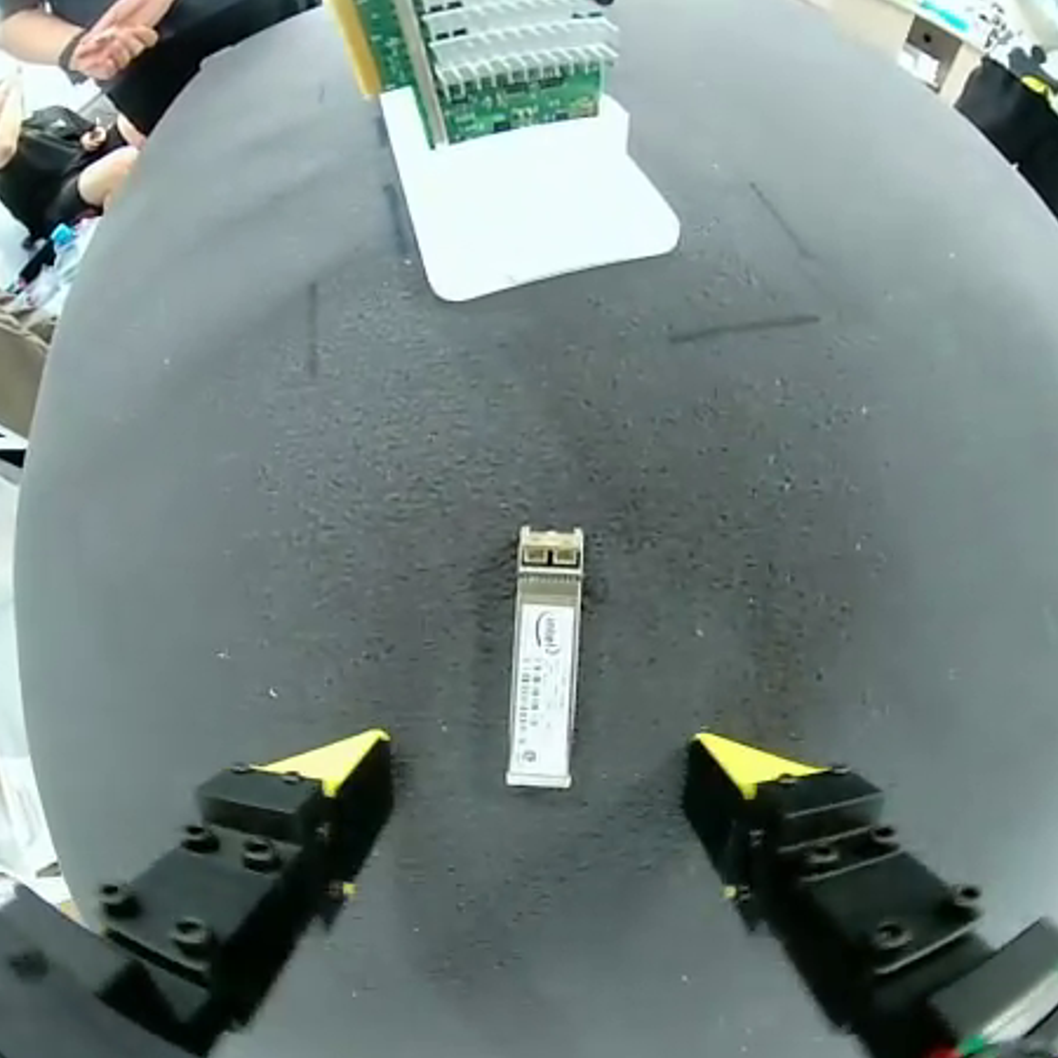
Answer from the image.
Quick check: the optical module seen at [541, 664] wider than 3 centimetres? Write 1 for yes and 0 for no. 0
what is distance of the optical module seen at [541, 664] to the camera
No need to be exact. approx. 10 centimetres
